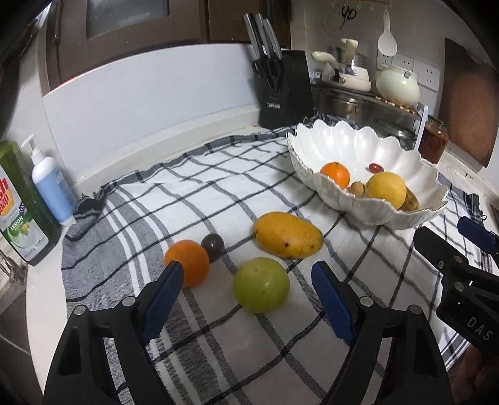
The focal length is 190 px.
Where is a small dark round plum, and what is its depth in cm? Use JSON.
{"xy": [213, 248], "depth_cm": 19.1}
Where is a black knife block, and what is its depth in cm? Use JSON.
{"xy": [285, 89], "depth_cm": 39.8}
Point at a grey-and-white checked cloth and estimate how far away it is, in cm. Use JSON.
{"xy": [218, 187], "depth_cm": 29.5}
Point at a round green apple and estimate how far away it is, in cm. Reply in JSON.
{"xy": [261, 285], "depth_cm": 13.8}
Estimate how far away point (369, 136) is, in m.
0.334
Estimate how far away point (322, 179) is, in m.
0.193
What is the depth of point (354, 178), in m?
0.299
